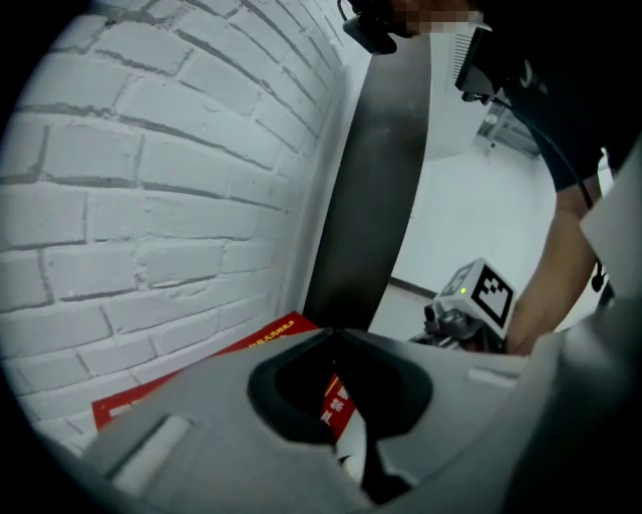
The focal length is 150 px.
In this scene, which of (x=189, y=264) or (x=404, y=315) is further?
(x=404, y=315)

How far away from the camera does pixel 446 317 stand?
0.430 ft

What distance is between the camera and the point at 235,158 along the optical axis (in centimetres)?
17.8

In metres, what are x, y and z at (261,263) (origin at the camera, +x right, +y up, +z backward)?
(-0.126, -0.015, -0.296)

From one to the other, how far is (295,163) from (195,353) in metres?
0.421

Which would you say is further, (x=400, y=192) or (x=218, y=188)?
(x=400, y=192)

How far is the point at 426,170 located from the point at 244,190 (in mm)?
3409

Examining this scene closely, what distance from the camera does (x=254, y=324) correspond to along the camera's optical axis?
0.328 metres

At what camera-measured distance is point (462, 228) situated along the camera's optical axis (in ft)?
6.665

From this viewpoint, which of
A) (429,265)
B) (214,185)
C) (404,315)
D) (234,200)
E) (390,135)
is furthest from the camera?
(429,265)

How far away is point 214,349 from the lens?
0.785 ft

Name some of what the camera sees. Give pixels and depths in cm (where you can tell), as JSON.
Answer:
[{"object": "dark pillar", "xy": [374, 171], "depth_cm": 32.2}, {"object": "white brick wall", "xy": [150, 182]}, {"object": "red panel", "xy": [266, 337]}]

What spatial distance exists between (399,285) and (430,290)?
0.567 m

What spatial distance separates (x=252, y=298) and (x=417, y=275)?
2.842m

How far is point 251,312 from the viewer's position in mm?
309

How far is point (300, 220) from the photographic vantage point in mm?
339

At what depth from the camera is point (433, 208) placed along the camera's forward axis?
230.6cm

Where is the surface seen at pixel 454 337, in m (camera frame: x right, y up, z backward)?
(0.127, -0.079, -0.108)
